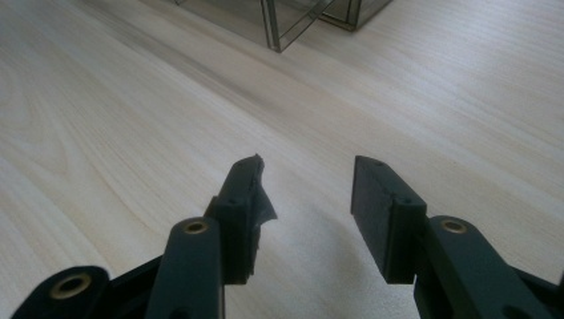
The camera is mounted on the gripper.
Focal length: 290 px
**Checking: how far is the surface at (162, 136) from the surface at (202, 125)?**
~2 centimetres

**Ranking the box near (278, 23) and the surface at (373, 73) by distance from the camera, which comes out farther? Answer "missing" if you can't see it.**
the surface at (373, 73)

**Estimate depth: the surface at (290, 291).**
~12 centimetres

